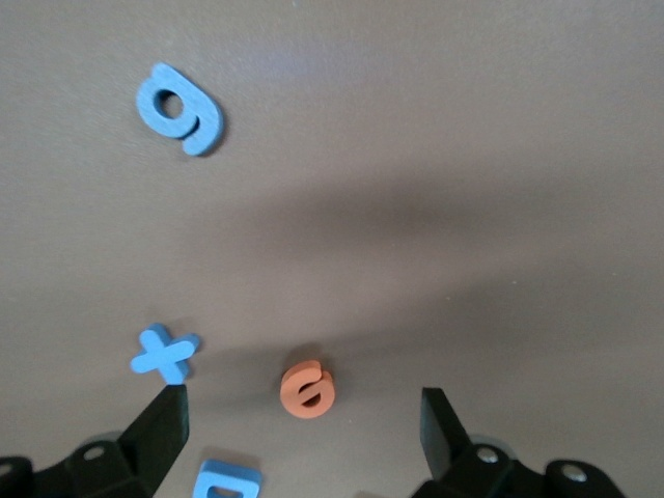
In the wrist camera image, what side-to-side and up-down translation aligns the tool tip with the blue plus at x=164, y=353 in m? Answer in a sentence.
To line the gripper up with the blue plus at x=164, y=353, it should move 0.065 m to the left and 0.012 m up.
